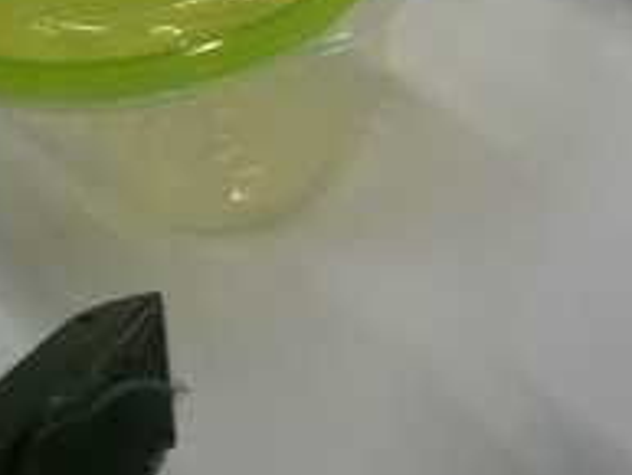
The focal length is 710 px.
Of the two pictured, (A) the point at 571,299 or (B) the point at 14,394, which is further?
(A) the point at 571,299

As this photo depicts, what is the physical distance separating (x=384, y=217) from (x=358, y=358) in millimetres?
35

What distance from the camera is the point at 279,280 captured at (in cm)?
16.0

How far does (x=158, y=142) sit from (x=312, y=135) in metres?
0.040

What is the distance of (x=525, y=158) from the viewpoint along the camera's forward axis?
6.51 inches

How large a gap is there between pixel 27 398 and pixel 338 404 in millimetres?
81

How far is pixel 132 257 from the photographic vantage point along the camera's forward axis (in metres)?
0.171

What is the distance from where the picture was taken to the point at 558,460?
0.128 meters

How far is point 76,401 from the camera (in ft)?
0.238

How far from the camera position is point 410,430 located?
0.137m

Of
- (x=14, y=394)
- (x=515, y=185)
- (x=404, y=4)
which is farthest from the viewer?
(x=404, y=4)

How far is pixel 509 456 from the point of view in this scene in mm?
130

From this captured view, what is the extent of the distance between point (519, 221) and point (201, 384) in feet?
0.256

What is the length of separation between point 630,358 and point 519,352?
2.2cm

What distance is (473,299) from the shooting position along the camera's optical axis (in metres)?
0.149

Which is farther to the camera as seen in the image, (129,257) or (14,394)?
(129,257)

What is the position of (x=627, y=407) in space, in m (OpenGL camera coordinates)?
(0.061, -0.033, -0.131)

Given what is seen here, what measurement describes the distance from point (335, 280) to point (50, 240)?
0.234ft

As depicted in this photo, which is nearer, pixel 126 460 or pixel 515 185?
pixel 126 460

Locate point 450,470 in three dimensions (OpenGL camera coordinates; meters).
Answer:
(0.026, -0.045, -0.131)

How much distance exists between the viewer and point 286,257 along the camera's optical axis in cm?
16.3

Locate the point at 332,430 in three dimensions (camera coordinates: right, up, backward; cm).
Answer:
(0.3, -3.9, -14.0)

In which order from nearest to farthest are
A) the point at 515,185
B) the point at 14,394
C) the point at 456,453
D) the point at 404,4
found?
the point at 14,394, the point at 456,453, the point at 515,185, the point at 404,4
